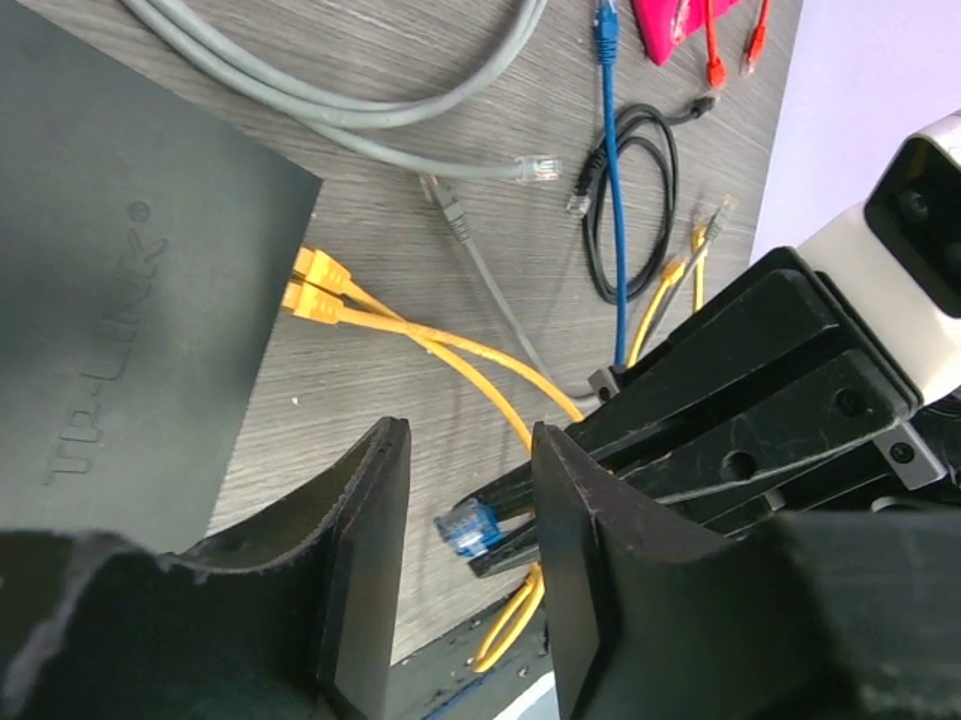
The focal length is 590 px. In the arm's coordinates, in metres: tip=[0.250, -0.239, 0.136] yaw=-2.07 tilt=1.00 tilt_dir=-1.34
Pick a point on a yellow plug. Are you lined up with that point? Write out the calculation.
Yellow plug: pixel (305, 300)
Spot straight below the gripper: (262, 365)
Offset right in the picture ≈ 0.025 m
Offset up in the picture ≈ 0.019 m
Picture right, in the arm's axes = (cos(yaw), sin(yaw)) = (cos(-2.07), sin(-2.07)) = (-0.479, -0.878)
Picture up, in the arm's axes = (-sin(yaw), cos(yaw)) = (0.878, -0.479)
Move = offset right × picture right + offset up × picture up = 0.025 × (-0.479, -0.878) + 0.019 × (0.878, -0.479) = (0.005, -0.031) m
New position = tip + move = (0.250, -0.239) + (0.005, -0.031) = (0.255, -0.270) m
Distance to move = √(0.005² + (-0.031)²) = 0.031 m
Lined up (within 0.02 m)? 0.031 ≥ 0.02, so no
